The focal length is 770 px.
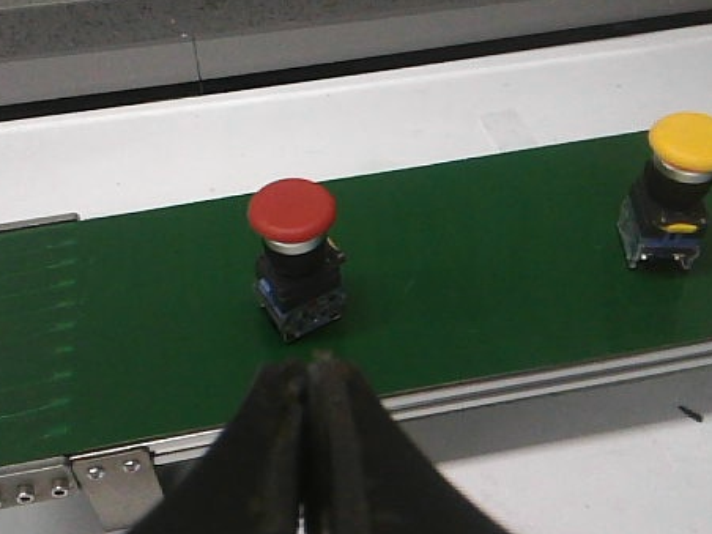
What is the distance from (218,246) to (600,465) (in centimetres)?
22.7

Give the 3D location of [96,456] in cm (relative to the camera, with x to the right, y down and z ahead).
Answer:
(-11.2, 8.2, 33.3)

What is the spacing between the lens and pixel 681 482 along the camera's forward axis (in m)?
0.401

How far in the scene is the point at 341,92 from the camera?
0.622m

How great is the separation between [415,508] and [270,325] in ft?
0.999

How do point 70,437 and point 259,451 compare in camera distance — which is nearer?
point 259,451

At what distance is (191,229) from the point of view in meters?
0.425

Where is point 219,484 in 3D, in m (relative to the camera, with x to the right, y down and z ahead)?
(-0.014, 0.023, 0.082)

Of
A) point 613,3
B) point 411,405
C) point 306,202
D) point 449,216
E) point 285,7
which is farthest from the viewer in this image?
point 613,3

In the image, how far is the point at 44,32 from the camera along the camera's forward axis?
1.799 feet

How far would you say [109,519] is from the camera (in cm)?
37.0

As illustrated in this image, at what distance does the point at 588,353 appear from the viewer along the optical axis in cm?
36.8

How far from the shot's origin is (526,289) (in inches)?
15.50

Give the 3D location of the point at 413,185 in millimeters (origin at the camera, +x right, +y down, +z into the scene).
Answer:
(33, -47, 447)

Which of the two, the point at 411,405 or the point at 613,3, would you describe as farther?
the point at 613,3

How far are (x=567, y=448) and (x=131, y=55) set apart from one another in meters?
0.416

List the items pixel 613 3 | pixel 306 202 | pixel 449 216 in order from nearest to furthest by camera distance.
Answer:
1. pixel 306 202
2. pixel 449 216
3. pixel 613 3

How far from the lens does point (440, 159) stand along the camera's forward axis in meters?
0.569

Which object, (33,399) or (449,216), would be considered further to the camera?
(449,216)

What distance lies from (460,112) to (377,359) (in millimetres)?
297

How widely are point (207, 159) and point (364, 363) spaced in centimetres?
26.4

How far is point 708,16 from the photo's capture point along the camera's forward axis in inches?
26.58

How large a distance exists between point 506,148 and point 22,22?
0.363 meters
